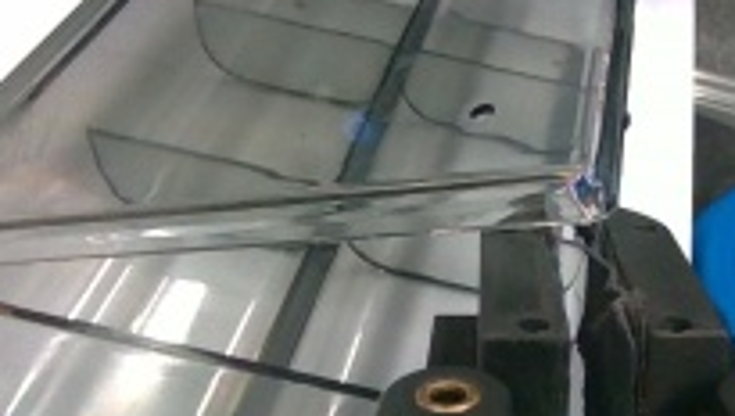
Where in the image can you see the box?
[274, 123]

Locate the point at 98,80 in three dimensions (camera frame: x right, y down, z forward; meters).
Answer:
(-0.062, -0.029, 0.196)

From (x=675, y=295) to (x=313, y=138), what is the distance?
160 millimetres

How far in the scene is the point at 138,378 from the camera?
139 mm

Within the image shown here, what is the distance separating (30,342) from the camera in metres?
0.139

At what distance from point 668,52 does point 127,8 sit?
0.589 feet

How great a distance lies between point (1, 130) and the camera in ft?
0.545

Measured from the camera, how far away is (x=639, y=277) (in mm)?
82

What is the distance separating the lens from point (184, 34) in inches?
9.12

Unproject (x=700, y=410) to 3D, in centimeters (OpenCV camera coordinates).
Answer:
(3.3, 2.0, 7.1)

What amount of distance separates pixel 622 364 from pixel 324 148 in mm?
157

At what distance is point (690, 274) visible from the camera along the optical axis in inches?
3.25

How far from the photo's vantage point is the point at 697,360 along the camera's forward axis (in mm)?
71

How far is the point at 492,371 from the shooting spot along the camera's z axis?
76 millimetres
